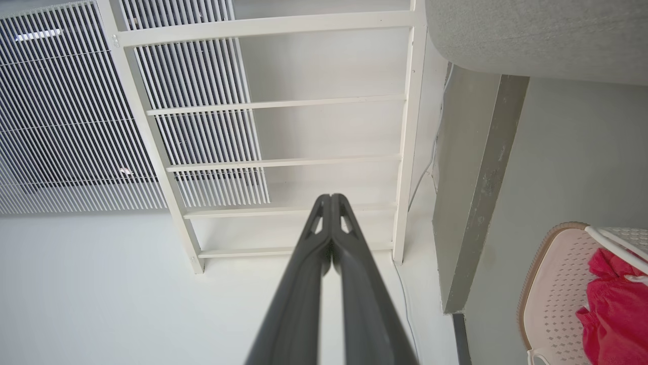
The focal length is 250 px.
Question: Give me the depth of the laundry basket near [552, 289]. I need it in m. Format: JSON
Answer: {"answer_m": 0.423}

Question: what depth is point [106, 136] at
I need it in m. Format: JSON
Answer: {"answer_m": 0.943}

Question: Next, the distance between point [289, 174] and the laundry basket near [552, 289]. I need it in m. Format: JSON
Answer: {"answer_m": 0.901}

